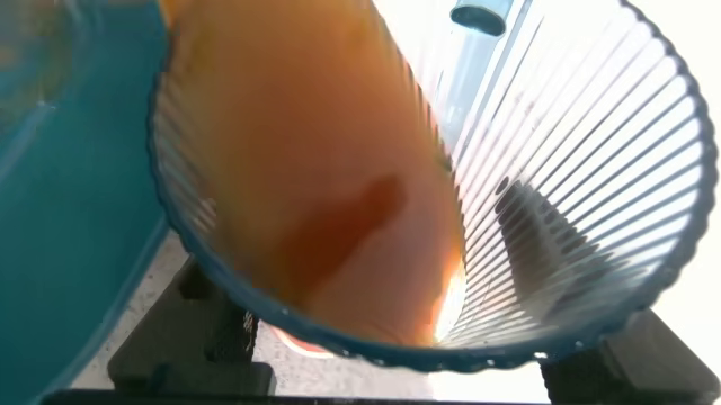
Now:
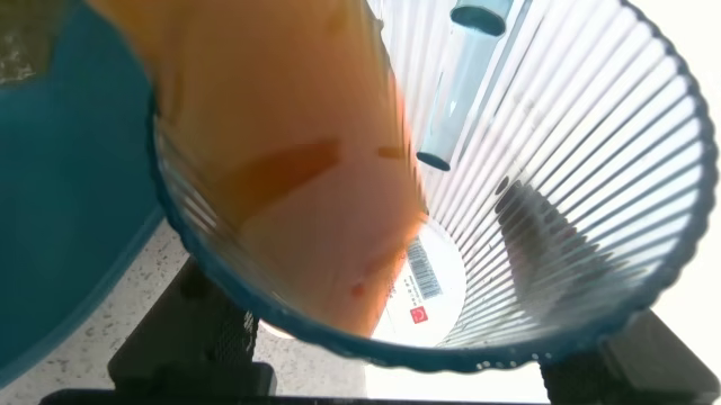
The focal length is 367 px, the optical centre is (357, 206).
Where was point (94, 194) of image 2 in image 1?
[96, 238]
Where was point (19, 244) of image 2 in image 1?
[36, 294]
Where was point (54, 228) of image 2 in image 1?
[64, 276]
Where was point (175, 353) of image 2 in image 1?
on the gripper
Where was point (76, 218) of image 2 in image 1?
[81, 264]
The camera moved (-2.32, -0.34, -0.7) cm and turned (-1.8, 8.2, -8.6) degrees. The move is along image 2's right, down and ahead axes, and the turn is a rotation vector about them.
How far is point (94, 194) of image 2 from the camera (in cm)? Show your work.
Match in image 1: (96, 238)
Lens distortion: small
With the camera's turn undone = (96, 238) rotated by (1.8, -8.2, 8.6) degrees = (6, 181)
Parallax in x = 6 - 94 = -88 px
Pixels from centre = 6 - 357 = -351 px
Depth = (focal length * move right - pixels from centre * move ahead) / parallax = (367 * (-2.32) - (-351) * (-0.7)) / (-88) = (-851.44 - 245.7) / (-88) = -1097.14 / (-88) = 12.5 cm
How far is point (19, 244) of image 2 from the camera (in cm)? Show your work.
Match in image 1: (36, 294)
Lens distortion: small
With the camera's turn undone = (36, 294) rotated by (1.8, -8.2, 8.6) degrees = (-79, 234)
Parallax in x = -79 - 19 = -98 px
Pixels from centre = -79 - 357 = -436 px
Depth = (focal length * move right - pixels from centre * move ahead) / parallax = (367 * (-2.32) - (-436) * (-0.7)) / (-98) = (-851.44 - 305.2) / (-98) = -1156.64 / (-98) = 11.8 cm
